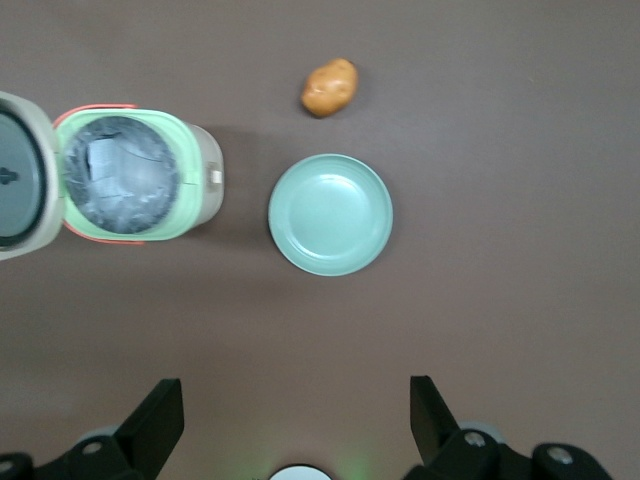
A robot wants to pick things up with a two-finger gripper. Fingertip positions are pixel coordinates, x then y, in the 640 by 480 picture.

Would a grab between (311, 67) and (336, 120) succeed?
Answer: Yes

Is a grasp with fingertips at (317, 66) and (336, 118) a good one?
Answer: Yes

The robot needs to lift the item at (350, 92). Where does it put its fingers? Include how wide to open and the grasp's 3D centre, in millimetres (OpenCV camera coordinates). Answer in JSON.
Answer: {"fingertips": [[317, 65], [343, 116]], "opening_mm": 85, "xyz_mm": [9, -230, 588]}

